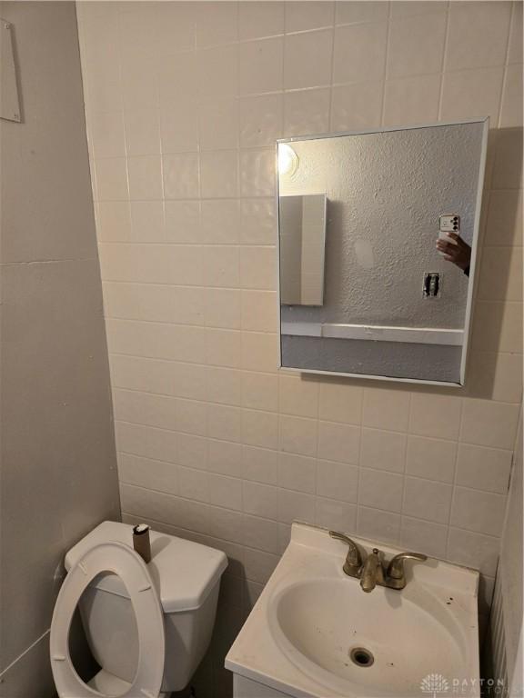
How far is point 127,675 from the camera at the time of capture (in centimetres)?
120

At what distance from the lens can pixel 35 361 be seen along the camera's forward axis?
1147mm

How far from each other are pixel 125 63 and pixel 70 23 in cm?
18

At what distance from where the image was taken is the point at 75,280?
1.24 m

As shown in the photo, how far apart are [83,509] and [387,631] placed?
3.00ft

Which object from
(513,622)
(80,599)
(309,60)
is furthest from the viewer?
(80,599)

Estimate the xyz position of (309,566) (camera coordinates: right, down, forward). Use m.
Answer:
(0.12, 0.56, 1.13)

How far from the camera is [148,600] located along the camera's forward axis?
1103mm

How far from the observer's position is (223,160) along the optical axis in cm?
110

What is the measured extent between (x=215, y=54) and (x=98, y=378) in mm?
941

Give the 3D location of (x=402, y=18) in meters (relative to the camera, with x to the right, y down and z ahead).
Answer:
(0.29, -0.67, 0.90)

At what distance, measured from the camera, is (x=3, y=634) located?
1.13 m

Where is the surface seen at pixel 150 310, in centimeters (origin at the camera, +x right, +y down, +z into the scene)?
(-33, -11, 129)

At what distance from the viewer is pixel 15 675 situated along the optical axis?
3.84 feet

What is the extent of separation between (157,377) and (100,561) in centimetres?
52

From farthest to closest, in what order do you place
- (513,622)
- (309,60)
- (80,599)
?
1. (80,599)
2. (309,60)
3. (513,622)

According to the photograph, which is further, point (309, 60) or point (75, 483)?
point (75, 483)

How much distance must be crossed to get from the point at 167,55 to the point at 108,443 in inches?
44.3

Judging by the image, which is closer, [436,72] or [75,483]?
[436,72]

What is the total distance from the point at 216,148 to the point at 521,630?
1.16m

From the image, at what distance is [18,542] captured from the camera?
1.15 m

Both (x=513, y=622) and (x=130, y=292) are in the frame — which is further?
(x=130, y=292)

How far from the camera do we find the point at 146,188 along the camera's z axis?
121 cm
